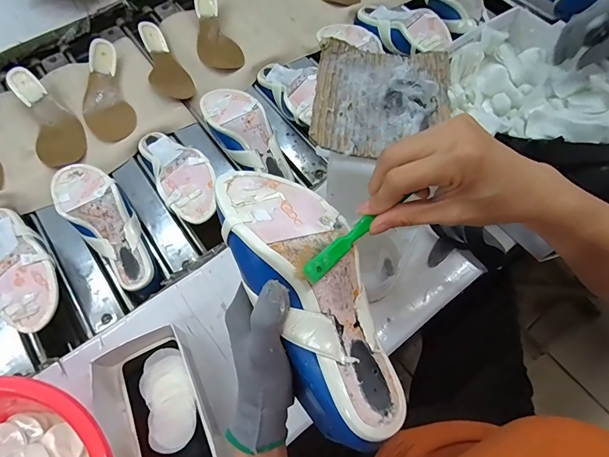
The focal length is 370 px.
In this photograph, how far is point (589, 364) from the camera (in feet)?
3.818

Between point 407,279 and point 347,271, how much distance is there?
263 millimetres

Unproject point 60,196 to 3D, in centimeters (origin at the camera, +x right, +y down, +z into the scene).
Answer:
(-37.0, -4.9, 55.5)

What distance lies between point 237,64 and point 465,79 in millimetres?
434

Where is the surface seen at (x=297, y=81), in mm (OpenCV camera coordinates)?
(-13, -256, 637)

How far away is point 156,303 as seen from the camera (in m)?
0.504

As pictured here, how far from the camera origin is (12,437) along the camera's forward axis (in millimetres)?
417

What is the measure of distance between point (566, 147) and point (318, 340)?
0.425 m

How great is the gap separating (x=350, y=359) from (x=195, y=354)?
28.8 centimetres

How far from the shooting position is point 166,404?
426 millimetres

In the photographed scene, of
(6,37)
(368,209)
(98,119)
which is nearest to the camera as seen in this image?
(368,209)

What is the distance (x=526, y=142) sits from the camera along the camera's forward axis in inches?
19.33

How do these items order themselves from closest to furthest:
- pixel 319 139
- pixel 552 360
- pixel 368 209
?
pixel 368 209, pixel 319 139, pixel 552 360

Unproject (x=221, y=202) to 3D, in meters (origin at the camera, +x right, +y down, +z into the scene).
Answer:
(-0.064, -0.020, 0.283)

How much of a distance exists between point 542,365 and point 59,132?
1487mm

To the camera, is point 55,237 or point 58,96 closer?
point 55,237

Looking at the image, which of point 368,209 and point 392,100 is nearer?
point 368,209

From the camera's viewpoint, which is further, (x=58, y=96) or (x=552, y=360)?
(x=552, y=360)

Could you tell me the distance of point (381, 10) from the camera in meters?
0.775

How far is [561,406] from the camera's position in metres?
1.155

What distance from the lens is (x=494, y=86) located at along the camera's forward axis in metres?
0.583

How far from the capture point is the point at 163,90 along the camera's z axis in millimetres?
710

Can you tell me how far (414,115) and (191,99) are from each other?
0.493 metres
